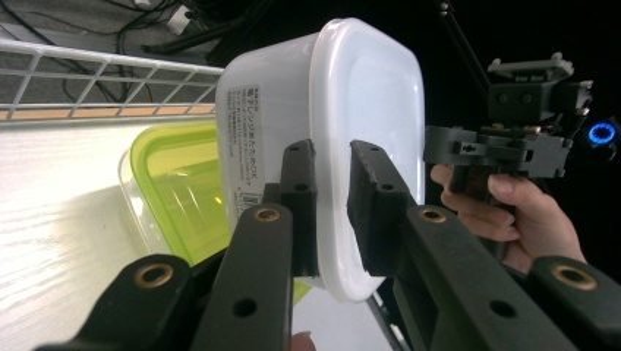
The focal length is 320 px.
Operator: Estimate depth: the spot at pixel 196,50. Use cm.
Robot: 169.1cm
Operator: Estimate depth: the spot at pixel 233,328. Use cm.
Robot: 4.6cm
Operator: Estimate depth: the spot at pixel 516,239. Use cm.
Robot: 26.2cm
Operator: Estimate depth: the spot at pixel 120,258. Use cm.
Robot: 16.1cm
